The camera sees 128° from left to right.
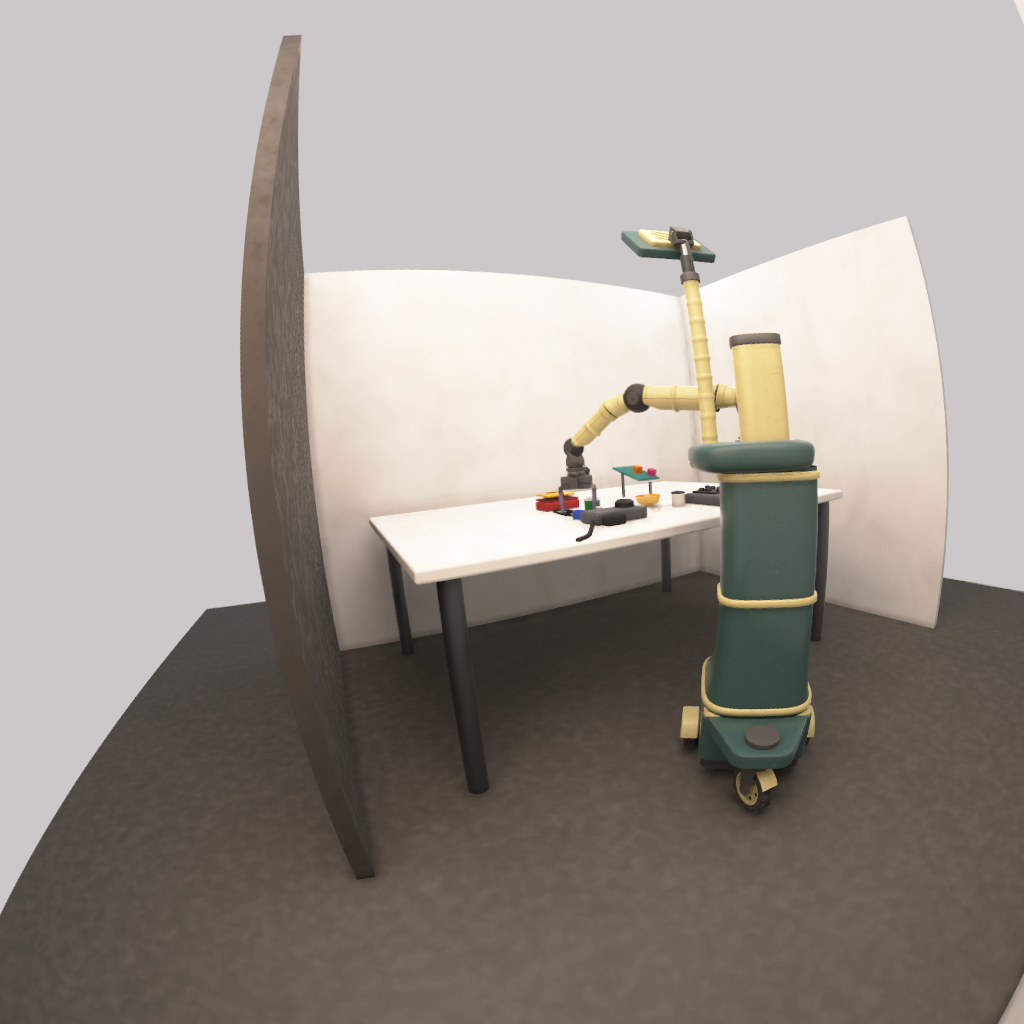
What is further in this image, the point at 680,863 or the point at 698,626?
the point at 698,626

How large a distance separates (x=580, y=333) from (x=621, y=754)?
2527 mm

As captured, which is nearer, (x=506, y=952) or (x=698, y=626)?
(x=506, y=952)

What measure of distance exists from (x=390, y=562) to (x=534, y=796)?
143.8 cm

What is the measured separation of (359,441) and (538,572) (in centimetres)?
136.6

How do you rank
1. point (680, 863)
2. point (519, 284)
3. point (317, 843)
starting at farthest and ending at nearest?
point (519, 284) → point (317, 843) → point (680, 863)

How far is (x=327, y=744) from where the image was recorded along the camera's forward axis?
84.6cm

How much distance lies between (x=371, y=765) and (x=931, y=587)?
2773mm

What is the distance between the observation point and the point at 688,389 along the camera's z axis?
1.31 meters

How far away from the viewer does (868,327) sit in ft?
6.06

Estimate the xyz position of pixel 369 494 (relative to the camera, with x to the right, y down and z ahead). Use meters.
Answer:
(-0.794, -0.098, 2.473)

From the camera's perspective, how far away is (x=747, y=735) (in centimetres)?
99.0

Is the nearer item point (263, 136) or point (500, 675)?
point (263, 136)

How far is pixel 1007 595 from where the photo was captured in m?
1.68

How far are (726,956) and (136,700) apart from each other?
2666 millimetres

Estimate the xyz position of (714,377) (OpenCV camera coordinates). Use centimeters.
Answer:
(148.6, -98.7, 304.6)

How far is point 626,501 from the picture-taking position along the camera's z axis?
60.95 inches

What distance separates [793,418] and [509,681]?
2.29m

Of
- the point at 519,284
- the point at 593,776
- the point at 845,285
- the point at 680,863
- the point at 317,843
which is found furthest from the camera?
the point at 519,284

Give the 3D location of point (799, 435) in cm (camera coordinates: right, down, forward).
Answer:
(179.3, -47.7, 244.9)

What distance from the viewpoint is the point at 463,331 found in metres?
2.60

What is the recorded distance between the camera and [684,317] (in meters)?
3.20

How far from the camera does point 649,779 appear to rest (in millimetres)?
1222
